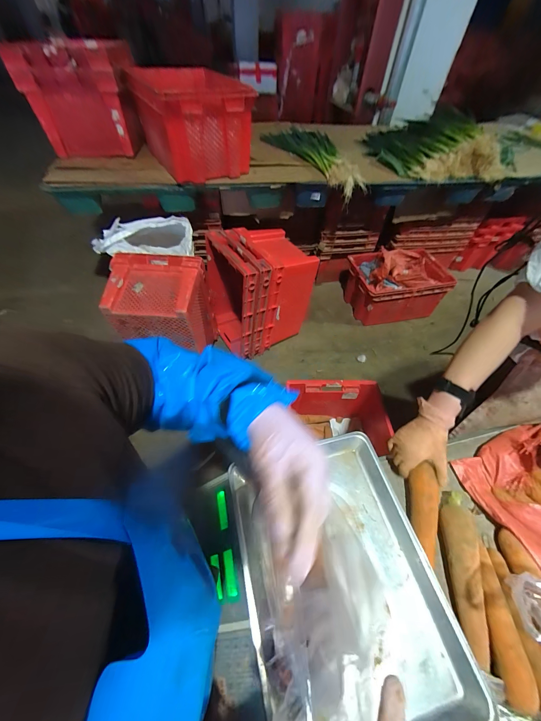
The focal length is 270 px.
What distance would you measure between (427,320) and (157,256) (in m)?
1.923

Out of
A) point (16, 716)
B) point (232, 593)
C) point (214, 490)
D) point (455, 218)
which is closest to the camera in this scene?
point (16, 716)

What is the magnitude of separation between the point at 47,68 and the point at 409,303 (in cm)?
230.3

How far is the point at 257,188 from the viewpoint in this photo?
144.3cm

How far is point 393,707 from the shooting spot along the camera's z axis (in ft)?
0.614

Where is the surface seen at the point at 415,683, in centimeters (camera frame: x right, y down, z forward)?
(16.7, 37.2, 31.5)

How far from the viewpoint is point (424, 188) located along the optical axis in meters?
1.590

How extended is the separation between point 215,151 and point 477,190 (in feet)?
5.239

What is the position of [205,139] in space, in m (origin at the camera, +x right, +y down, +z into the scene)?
(-0.296, -0.999, 1.237)

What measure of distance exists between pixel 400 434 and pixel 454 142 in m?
1.979

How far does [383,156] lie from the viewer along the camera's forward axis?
67.84 inches

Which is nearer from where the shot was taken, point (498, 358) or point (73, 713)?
point (73, 713)

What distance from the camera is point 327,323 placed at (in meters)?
1.978

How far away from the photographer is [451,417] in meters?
0.514

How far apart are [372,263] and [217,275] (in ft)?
3.813

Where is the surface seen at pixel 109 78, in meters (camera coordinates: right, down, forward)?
(-0.777, -1.362, 1.318)

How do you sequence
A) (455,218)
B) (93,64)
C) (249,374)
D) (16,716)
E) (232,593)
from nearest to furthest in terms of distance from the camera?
1. (16,716)
2. (249,374)
3. (232,593)
4. (93,64)
5. (455,218)

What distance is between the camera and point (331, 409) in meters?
1.314

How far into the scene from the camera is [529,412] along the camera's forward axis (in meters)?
0.606

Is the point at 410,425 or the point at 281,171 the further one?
the point at 281,171

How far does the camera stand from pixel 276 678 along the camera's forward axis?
298 mm

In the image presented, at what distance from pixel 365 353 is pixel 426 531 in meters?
1.459

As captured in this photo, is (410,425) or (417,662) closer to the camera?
(417,662)
